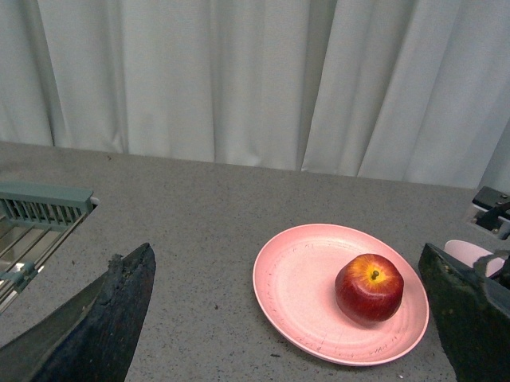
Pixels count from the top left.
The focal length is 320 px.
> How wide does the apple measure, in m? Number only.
0.08
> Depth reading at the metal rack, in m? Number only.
0.63
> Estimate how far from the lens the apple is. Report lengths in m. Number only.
0.36
